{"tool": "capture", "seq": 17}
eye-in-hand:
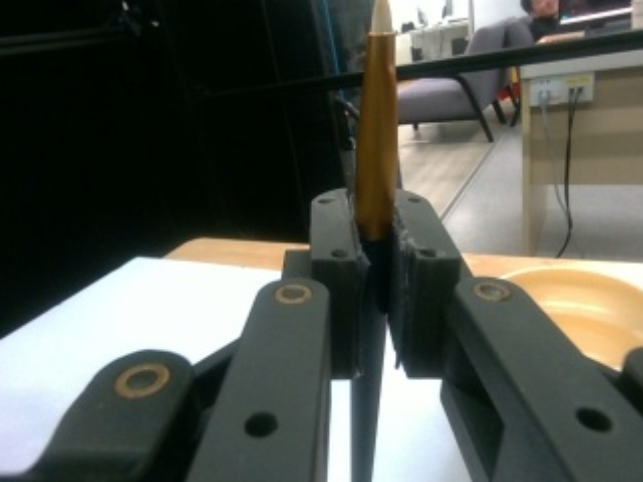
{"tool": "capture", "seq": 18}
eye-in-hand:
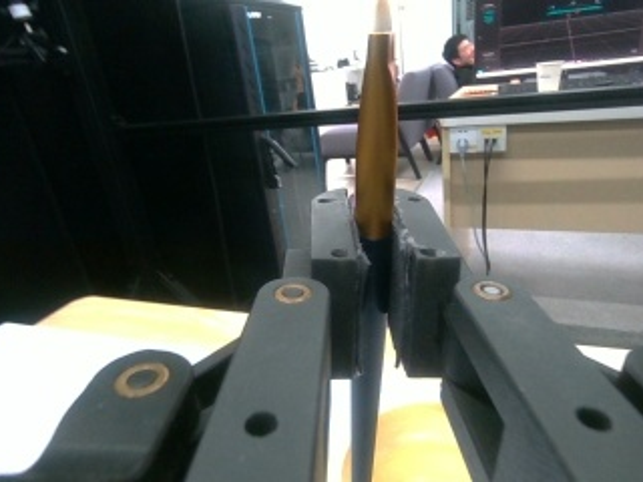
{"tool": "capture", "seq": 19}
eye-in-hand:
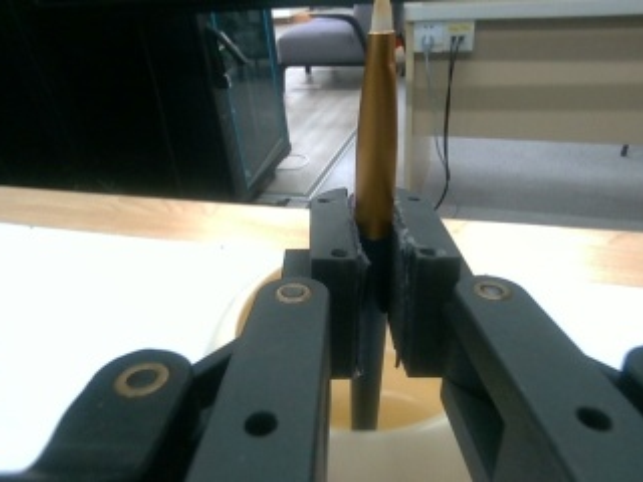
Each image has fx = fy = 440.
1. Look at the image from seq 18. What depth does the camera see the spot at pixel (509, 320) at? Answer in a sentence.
From where the picture was taken, the spot at pixel (509, 320) is about 6.6 cm away.
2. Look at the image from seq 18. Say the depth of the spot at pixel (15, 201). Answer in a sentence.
The spot at pixel (15, 201) lies at roughly 121.8 cm from the camera.
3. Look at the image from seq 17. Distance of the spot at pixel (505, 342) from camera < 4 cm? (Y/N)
N
